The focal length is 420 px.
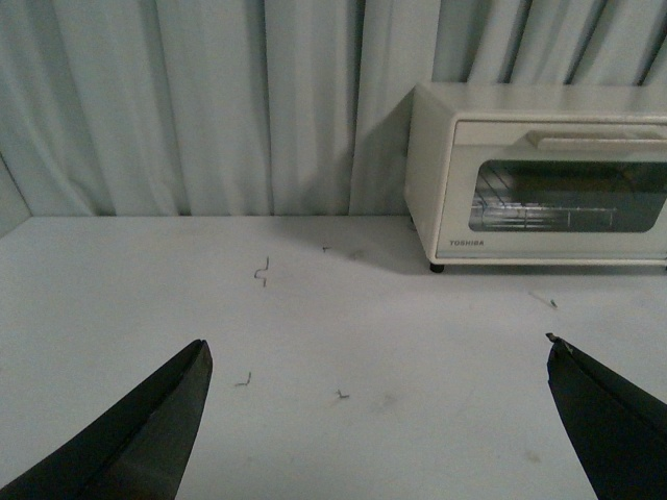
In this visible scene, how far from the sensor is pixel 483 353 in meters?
0.450

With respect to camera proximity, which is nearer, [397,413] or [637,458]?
[637,458]

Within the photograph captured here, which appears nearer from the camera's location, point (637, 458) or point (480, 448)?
point (637, 458)

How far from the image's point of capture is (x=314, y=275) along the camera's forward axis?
0.576 meters

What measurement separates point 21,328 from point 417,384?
0.457 m

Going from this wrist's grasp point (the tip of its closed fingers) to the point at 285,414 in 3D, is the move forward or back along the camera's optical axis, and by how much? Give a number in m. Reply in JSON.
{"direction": "forward", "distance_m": 0.282}

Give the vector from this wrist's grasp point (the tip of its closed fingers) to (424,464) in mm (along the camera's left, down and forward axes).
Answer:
(-66, 150, 238)

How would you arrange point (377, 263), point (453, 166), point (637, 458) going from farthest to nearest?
point (377, 263) > point (453, 166) > point (637, 458)

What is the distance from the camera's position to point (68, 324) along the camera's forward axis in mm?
490

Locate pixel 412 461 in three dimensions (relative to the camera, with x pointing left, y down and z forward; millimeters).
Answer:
(-65, 170, 342)

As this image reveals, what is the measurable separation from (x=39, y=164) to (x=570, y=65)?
30.66 inches

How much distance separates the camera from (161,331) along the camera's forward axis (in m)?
0.482

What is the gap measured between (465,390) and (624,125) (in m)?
0.332

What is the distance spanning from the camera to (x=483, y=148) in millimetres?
454

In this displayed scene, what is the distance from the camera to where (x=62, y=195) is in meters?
0.645

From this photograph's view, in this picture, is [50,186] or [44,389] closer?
[44,389]

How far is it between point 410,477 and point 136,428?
314 mm

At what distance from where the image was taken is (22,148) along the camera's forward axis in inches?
23.55

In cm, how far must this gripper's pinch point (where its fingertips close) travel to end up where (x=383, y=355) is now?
36.2

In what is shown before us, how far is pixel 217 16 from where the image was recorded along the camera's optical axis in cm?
51.0

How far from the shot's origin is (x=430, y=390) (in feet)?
1.338

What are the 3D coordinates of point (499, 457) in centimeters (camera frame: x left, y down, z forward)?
(-13.9, 16.8, 34.4)

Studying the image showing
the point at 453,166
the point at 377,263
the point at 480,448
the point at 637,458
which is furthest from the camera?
the point at 377,263

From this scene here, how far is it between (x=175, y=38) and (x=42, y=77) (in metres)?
0.193

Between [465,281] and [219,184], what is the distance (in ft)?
1.281

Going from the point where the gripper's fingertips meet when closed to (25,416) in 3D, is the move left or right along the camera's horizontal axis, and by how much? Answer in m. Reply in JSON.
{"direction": "left", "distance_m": 0.292}

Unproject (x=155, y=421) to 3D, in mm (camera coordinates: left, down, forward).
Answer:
(32, 30, 75)
